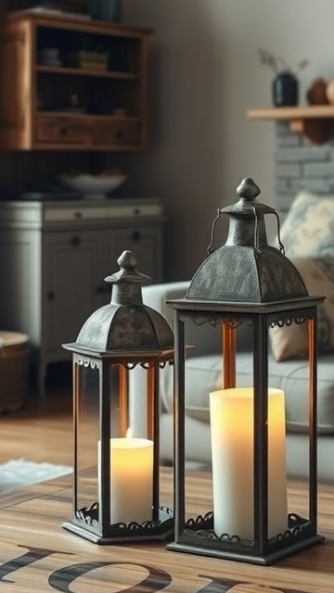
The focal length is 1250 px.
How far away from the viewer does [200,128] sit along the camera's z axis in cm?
654

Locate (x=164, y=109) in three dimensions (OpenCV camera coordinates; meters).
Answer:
(-0.01, -1.01, 6.69)

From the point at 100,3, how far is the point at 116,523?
4.86 metres

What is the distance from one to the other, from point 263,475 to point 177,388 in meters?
0.18

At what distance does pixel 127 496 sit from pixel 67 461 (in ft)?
8.91

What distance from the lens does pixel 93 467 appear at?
1912 millimetres

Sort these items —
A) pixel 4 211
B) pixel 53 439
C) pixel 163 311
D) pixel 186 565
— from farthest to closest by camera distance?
pixel 4 211, pixel 53 439, pixel 163 311, pixel 186 565

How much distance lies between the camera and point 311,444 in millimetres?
1928

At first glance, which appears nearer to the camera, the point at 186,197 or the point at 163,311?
the point at 163,311

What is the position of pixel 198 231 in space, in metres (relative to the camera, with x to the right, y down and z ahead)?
(0.16, -0.35, 6.58)

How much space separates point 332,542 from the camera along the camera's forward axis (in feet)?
6.16

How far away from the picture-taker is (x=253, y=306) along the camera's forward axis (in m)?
1.73

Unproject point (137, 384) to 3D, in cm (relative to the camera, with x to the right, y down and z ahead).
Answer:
(-5, 15, 211)

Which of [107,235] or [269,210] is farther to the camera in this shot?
[107,235]

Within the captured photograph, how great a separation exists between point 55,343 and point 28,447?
3.81 feet

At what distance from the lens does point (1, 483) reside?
4.24m

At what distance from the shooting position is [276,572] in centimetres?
172

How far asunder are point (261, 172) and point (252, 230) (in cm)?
459

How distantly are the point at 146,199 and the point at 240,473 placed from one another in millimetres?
4709

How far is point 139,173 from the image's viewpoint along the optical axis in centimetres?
682

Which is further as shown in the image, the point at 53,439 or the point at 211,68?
the point at 211,68

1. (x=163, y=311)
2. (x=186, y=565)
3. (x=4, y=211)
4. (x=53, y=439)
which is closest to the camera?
(x=186, y=565)

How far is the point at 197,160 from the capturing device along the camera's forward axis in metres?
6.58
